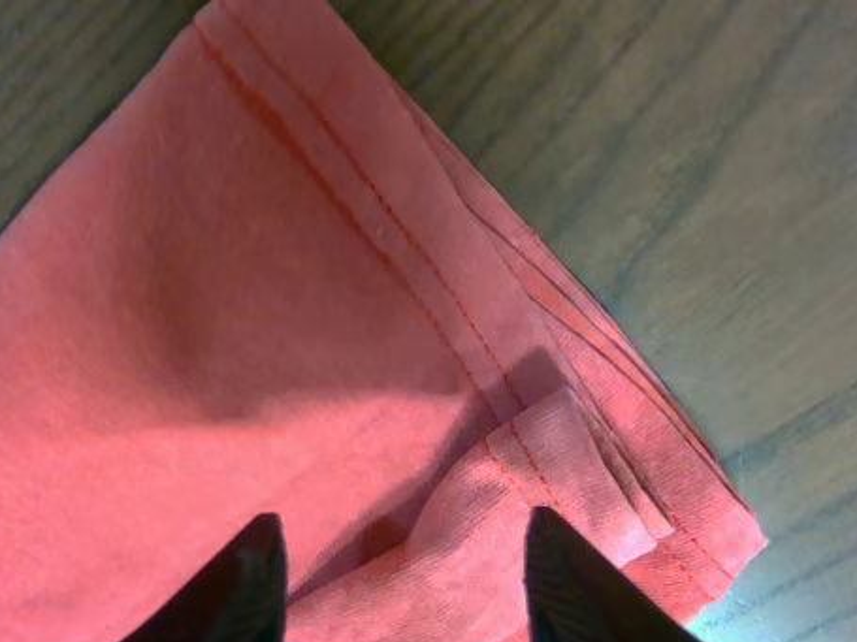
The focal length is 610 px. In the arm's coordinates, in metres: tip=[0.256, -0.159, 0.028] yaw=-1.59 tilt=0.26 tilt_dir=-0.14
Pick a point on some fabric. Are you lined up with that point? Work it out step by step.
Fabric: at (266, 326)
Spot straight below the gripper: (396, 473)
Error right in the picture: about -0.026 m
Error up in the picture: about 0.032 m
Picture right, in the arm's axes = (cos(yaw), sin(yaw)) = (cos(-1.59), sin(-1.59)) = (-0.019, -1.000)
Picture up, in the arm's axes = (-sin(yaw), cos(yaw)) = (1.000, -0.019)
Move = error right * picture right + error up * picture up = -0.026 * (-0.019, -1.000) + 0.032 * (1.000, -0.019) = (0.032, 0.025) m
Goal = tip + move = (0.256, -0.159) + (0.032, 0.025) = (0.288, -0.134) m
Distance to move = sqrt(0.032^2 + 0.025^2) = 0.041 m
Lined up (within 0.02 m)? 0.041 >= 0.02, so no
